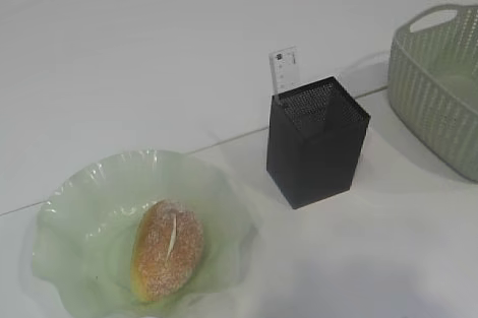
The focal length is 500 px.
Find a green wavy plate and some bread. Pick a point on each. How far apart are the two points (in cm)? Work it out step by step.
Green wavy plate: at (72, 254), depth ~ 52.3 cm
Bread: at (164, 250), depth ~ 46.7 cm
Difference across the image ~ 9.8 cm
Depth difference = 52.3 - 46.7 = 5.6 cm
Straight-line distance = sqrt(difference across the image**2 + depth difference**2) = sqrt(9.8**2 + 5.6**2) = 11.3 cm
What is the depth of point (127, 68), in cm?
74.8
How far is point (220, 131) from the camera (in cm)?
64.7
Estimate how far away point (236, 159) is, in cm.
61.5
